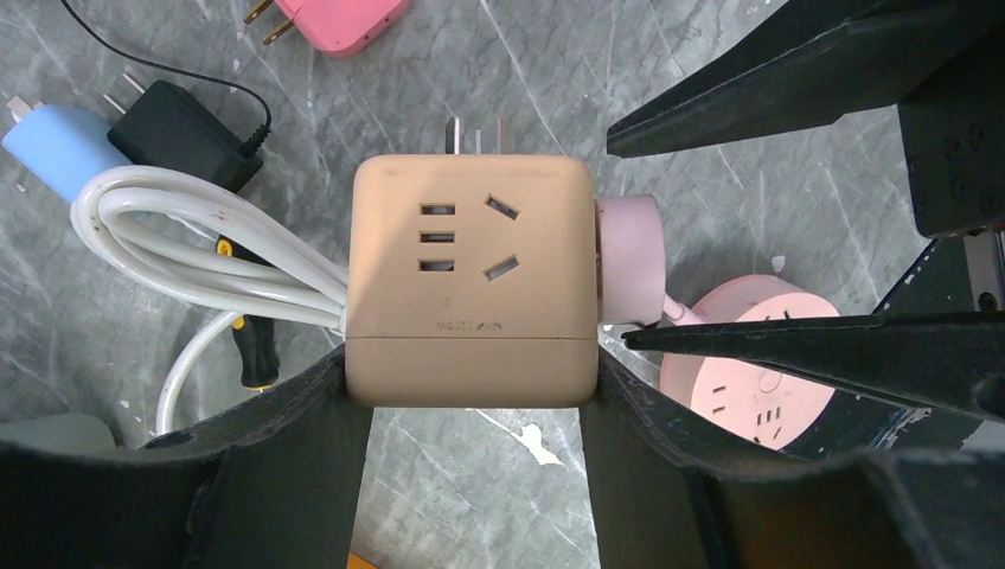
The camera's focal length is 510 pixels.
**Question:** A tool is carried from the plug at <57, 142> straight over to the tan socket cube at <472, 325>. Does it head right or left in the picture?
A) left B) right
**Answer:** B

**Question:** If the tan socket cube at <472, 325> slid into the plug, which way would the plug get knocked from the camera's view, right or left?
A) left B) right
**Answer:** A

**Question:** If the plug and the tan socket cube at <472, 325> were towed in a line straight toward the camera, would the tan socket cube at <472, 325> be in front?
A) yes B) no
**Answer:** A

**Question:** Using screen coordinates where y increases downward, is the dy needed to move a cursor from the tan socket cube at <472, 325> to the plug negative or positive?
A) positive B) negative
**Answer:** B

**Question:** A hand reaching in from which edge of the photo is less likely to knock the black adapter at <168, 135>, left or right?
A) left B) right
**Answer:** B

